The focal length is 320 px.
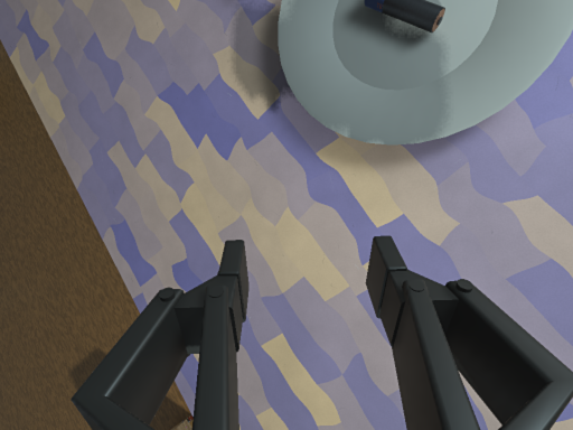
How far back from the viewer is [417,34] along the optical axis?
0.209 m

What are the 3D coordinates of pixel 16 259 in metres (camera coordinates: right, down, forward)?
(-1.697, 0.278, 2.005)

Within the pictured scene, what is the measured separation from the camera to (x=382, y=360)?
0.221 meters

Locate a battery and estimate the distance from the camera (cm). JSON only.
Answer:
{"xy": [411, 11], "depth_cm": 19.9}

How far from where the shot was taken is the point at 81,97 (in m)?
0.350

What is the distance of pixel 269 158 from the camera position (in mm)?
257

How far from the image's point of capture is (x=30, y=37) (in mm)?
388

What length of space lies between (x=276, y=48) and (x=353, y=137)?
0.104 metres

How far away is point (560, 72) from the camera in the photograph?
183mm

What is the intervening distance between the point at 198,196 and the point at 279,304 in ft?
0.387

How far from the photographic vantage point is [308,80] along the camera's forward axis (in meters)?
0.231

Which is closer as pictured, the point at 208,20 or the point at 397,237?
the point at 397,237

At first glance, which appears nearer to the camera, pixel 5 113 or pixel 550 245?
pixel 550 245

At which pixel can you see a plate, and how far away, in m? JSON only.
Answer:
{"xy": [414, 66], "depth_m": 0.210}

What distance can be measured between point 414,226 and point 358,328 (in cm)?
8.2

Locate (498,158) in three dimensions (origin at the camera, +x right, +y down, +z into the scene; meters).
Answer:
(0.129, -0.034, 0.194)

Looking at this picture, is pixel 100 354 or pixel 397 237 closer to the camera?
pixel 397 237

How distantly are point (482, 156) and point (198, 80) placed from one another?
9.24 inches

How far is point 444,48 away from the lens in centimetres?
20.3
